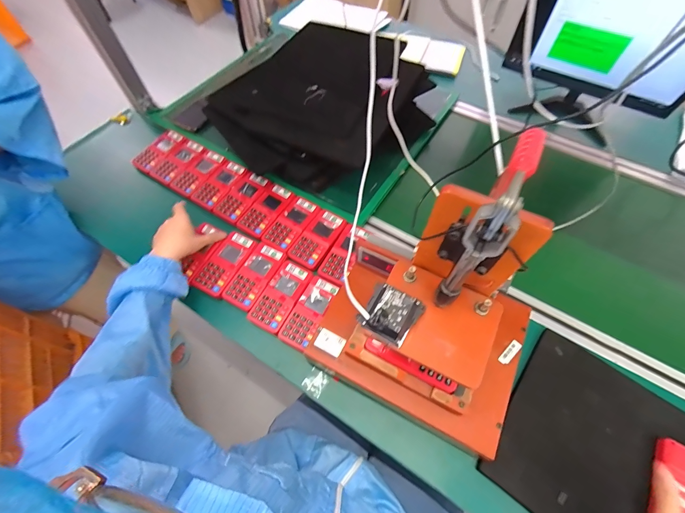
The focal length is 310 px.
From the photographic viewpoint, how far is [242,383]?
1.16m

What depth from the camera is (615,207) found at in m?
0.81

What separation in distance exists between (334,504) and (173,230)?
0.44m

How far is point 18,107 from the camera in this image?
45.7 cm

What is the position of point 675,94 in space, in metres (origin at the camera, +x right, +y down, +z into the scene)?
(0.661, -0.323, 0.626)

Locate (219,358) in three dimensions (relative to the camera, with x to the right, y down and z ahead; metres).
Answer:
(-0.464, 0.384, 1.179)

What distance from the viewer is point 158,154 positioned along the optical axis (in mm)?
686

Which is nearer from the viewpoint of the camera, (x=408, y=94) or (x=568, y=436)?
(x=568, y=436)

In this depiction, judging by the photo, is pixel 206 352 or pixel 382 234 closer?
pixel 382 234

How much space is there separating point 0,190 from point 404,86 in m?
0.73

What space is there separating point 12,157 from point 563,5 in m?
1.00

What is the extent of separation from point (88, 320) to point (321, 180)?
31.79 inches

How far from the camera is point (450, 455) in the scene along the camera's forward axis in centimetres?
43.7

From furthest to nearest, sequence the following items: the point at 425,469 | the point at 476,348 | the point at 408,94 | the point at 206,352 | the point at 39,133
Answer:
1. the point at 206,352
2. the point at 408,94
3. the point at 39,133
4. the point at 425,469
5. the point at 476,348

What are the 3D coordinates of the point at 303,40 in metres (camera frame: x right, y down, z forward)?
(-0.093, -0.507, 0.735)

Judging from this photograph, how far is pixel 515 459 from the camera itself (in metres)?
0.42

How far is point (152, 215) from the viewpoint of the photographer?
855 millimetres

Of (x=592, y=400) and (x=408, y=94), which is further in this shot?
(x=408, y=94)

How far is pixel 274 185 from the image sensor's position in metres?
0.65

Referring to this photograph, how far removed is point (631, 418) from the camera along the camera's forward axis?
1.467 feet

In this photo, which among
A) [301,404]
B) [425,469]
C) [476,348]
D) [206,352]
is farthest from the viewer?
[206,352]

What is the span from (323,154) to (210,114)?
12.33 inches

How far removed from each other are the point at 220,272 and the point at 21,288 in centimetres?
51.2
